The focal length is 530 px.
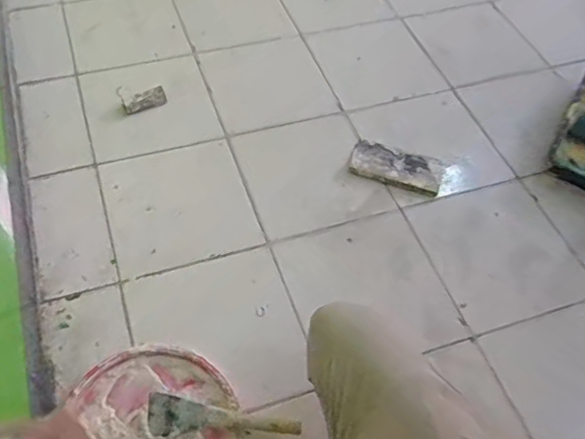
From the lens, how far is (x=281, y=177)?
3.818ft

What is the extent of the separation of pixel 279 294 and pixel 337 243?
0.17 metres

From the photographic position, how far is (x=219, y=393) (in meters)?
0.89

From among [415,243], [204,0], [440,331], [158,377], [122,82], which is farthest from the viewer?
[204,0]

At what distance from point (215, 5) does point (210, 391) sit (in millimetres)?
1146

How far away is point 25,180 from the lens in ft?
3.53

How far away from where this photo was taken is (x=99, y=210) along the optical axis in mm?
1076

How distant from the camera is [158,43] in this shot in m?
1.35

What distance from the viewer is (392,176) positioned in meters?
1.19

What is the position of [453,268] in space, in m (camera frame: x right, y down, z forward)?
(0.327, 0.100, 1.108)

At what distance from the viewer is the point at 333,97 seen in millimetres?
1325

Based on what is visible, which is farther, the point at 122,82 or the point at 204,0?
the point at 204,0

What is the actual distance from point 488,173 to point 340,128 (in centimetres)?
34.9

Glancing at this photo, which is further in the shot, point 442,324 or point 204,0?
point 204,0

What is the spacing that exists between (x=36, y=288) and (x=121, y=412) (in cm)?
29.4

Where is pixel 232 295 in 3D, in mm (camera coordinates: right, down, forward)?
(-112, 143, 997)

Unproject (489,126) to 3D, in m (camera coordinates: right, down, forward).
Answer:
(0.552, -0.263, 1.540)

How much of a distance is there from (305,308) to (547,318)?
1.520ft

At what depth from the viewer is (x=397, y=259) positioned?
3.486ft

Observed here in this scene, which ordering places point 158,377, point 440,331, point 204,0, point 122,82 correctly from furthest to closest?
point 204,0, point 122,82, point 440,331, point 158,377

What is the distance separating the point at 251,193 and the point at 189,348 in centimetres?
36.9

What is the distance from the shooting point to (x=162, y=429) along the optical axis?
837 millimetres
